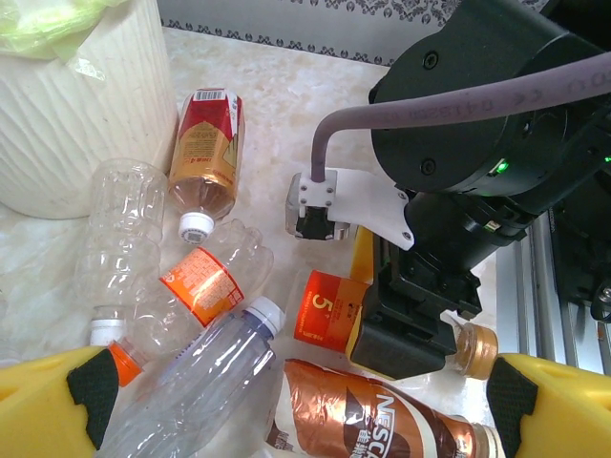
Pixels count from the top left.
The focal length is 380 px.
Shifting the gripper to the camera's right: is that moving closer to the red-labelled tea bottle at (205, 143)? No
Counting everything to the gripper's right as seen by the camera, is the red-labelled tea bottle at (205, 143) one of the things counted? No
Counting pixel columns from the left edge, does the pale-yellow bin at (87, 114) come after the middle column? No
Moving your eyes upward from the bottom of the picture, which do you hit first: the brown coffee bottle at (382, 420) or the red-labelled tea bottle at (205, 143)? The brown coffee bottle
